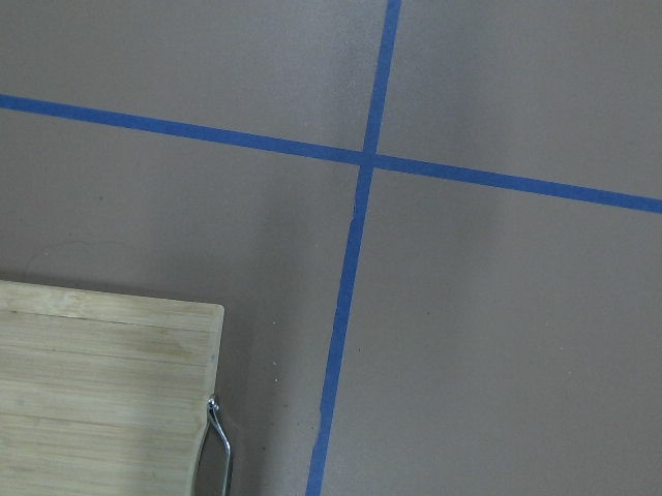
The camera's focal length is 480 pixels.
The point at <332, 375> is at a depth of 13.6 inches.
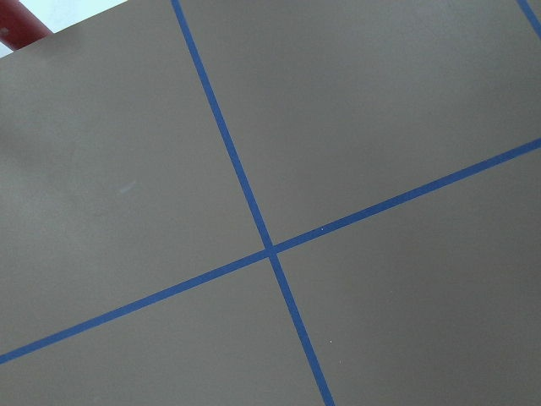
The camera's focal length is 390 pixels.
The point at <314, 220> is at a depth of 18.2 inches.
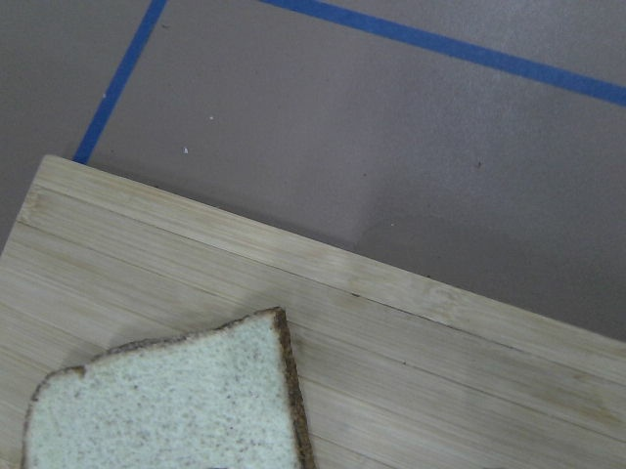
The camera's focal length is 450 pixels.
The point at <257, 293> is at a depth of 8.0 inches.
